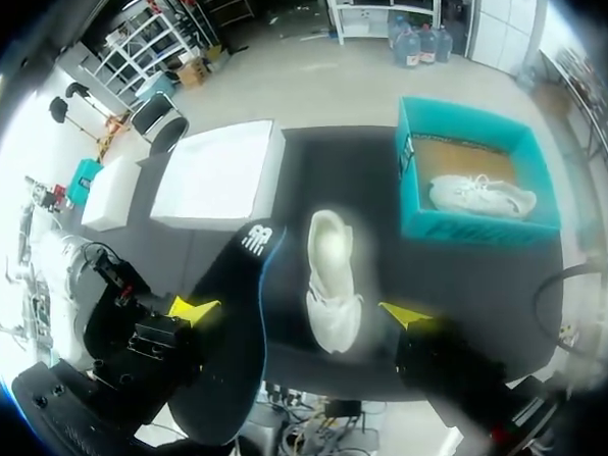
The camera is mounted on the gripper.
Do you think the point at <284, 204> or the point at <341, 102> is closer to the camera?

The point at <284, 204>

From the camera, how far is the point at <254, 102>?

Approx. 1865 mm

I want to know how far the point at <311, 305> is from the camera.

Approx. 415 mm

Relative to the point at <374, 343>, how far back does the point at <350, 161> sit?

Approx. 138 mm

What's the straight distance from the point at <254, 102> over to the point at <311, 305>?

Approx. 2091 mm

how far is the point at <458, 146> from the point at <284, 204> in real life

Approx. 521 mm

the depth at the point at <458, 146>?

Approx. 458 mm

